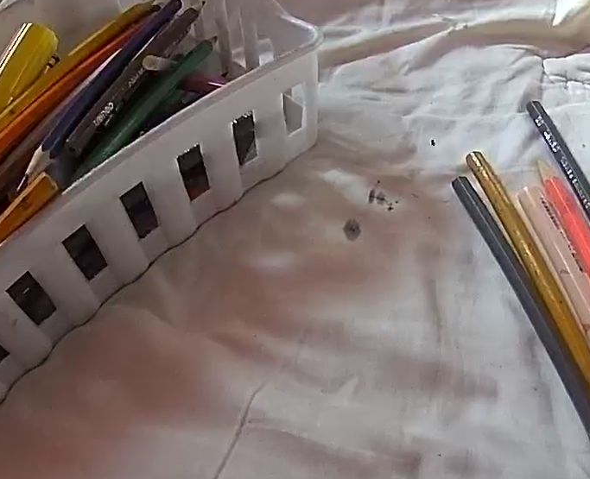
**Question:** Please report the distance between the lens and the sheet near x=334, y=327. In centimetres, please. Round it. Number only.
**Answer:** 18

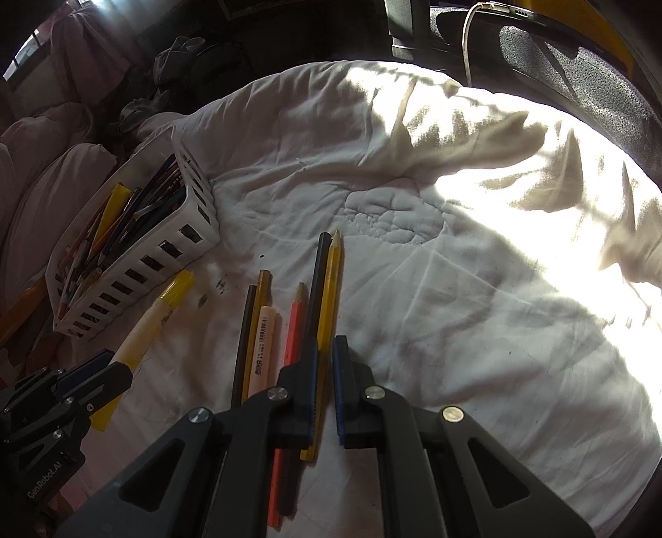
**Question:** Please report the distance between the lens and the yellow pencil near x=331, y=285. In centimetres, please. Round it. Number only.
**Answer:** 14

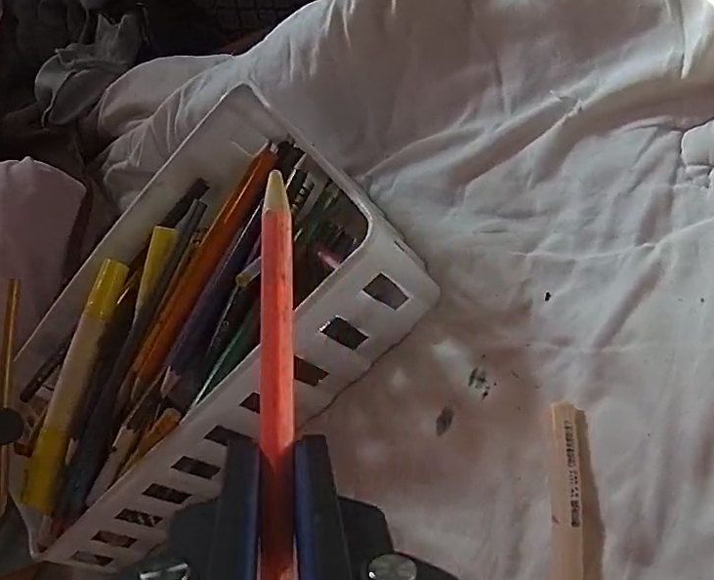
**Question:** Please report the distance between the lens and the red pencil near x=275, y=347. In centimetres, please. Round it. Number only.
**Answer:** 13

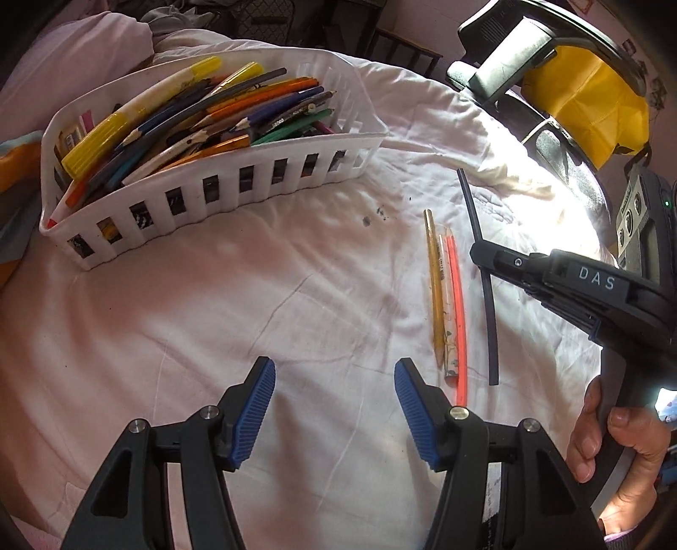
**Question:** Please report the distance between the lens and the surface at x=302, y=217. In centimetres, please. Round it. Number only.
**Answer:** 19

